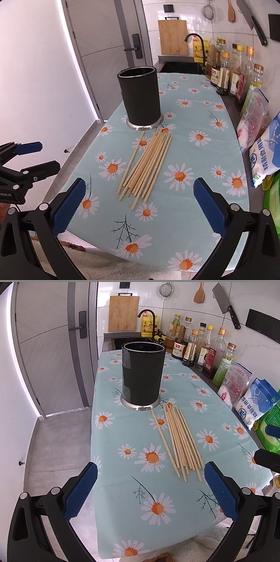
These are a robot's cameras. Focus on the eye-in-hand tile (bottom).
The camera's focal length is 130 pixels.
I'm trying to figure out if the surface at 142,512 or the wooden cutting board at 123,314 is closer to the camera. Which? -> The surface at 142,512.
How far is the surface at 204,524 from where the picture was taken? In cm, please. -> 16.8 centimetres.
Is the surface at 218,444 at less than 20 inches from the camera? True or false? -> True.
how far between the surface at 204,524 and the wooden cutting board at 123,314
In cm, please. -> 136.9 centimetres.
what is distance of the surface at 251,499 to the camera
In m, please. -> 0.047 metres.
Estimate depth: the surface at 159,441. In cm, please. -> 29.6 centimetres.
